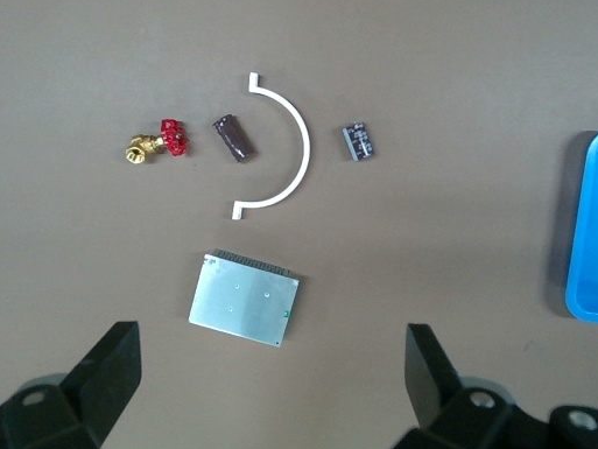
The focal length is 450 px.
Operator: Give me the depth of the dark brown cylindrical capacitor @ x=229, y=128.
Robot: 598 millimeters
Operator: Planning a pinch grasp: is the grey metal box @ x=244, y=297 narrower than the 200 millimeters finger gap? (Y/N)
Robot: Y
